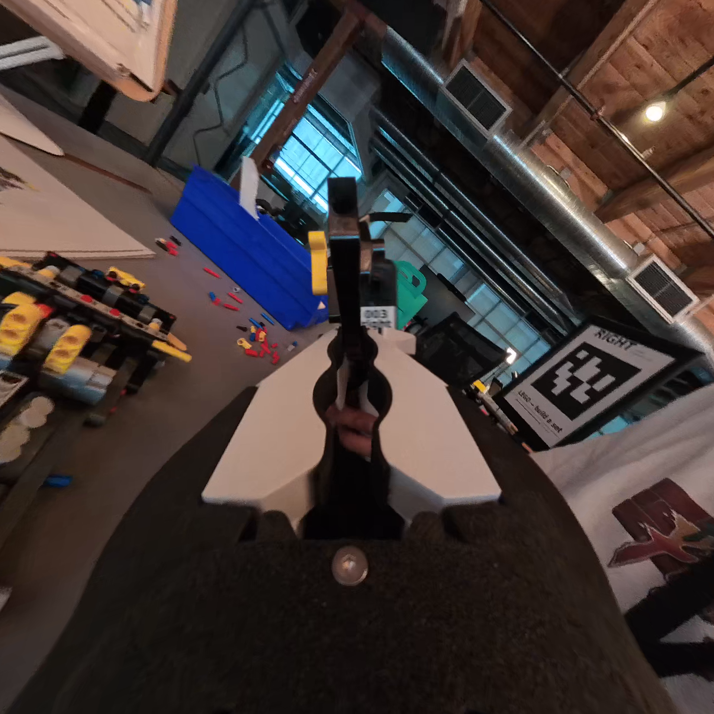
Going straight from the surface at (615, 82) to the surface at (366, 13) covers 2.85 meters.
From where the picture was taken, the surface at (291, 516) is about 0.07 meters away.
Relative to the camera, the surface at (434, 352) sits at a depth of 1.42 meters.
